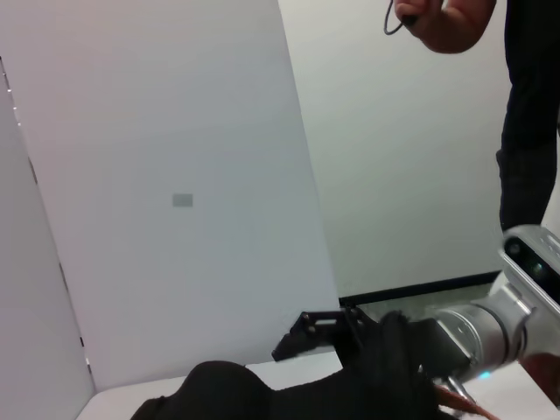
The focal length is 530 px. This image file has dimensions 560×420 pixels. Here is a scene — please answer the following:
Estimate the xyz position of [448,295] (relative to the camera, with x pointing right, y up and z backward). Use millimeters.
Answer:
(992, -472, -3054)

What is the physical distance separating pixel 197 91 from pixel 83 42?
6.76 inches

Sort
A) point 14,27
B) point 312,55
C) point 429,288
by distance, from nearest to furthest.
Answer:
point 14,27
point 312,55
point 429,288

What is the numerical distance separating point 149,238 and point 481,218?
7.894 feet

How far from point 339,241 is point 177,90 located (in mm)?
2161

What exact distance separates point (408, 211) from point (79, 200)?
2246mm

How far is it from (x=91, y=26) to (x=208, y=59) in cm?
16.9

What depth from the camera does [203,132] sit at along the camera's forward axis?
0.787 meters

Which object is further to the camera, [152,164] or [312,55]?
[312,55]

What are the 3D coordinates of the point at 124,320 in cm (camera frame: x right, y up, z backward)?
(-23.1, -16.8, -83.0)

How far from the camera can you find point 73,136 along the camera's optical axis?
78.4 centimetres

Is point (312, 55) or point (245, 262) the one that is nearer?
point (245, 262)

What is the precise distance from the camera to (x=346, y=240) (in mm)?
2853

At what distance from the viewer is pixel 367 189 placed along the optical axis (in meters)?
2.769

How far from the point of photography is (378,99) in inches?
103.68

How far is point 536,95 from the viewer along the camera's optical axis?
1.120 m

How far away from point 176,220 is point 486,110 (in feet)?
7.464

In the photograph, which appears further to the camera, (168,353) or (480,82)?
(480,82)

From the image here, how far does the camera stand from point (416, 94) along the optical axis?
103.72 inches

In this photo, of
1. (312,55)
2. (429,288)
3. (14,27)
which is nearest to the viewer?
(14,27)

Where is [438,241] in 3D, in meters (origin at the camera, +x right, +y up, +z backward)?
(0.884, -0.154, -2.877)

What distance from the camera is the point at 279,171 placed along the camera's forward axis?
79.8 cm

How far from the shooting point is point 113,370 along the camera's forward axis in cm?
84.1
